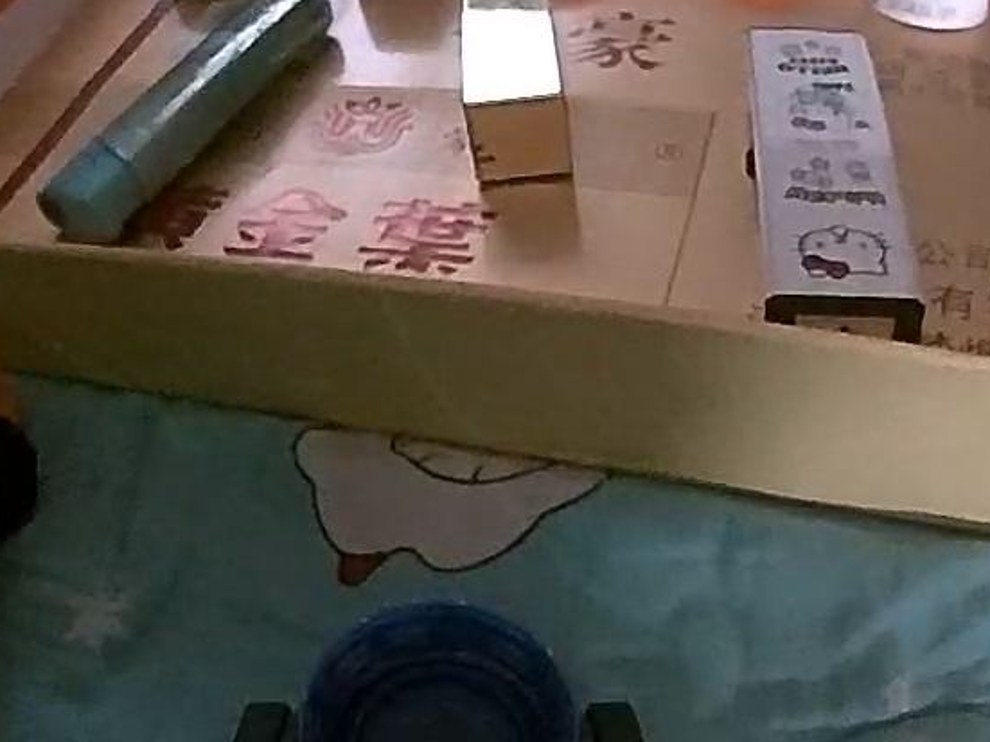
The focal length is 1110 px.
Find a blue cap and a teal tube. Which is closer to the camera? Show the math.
Blue cap: pixel (432, 723), depth ≈ 11.8 cm
Teal tube: pixel (243, 58), depth ≈ 22.3 cm
Comparison: 11.8 < 22.3
Closer: blue cap
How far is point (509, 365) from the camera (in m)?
0.14
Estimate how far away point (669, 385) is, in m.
0.14
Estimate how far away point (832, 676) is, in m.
0.13
